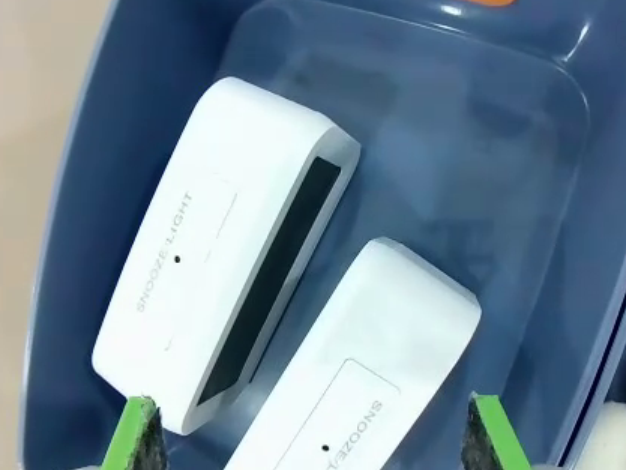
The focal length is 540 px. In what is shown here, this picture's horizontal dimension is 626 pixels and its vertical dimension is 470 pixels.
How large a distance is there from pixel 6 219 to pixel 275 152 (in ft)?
0.808

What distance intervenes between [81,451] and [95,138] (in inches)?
5.96

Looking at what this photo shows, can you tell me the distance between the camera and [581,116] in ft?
0.714

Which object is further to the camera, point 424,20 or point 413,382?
point 424,20

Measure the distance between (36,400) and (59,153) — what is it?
6.52 inches

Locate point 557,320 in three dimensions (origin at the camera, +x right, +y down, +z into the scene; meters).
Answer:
(0.092, 0.032, 0.188)

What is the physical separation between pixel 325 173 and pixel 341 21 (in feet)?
0.295

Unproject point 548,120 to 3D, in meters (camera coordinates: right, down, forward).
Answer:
(0.104, -0.051, 0.222)

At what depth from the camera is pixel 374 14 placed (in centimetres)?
24.2

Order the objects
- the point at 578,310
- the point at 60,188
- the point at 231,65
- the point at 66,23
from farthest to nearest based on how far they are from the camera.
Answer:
the point at 66,23 → the point at 231,65 → the point at 60,188 → the point at 578,310

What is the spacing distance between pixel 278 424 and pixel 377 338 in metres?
0.049

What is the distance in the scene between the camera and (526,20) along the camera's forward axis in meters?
0.195

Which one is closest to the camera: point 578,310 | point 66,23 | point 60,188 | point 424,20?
point 578,310

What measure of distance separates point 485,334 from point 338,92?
0.131m

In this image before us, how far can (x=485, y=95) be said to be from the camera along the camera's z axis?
0.229m

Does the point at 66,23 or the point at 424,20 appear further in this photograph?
the point at 66,23

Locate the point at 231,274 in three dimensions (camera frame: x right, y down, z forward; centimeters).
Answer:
(-2.9, 1.4, 18.9)

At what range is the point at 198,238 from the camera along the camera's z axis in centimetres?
19.2

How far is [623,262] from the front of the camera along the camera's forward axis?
0.141 meters

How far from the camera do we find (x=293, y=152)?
18.2 cm

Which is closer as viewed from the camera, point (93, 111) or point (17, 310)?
point (93, 111)

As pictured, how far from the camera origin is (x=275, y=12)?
25.7cm

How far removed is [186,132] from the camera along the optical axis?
0.194m
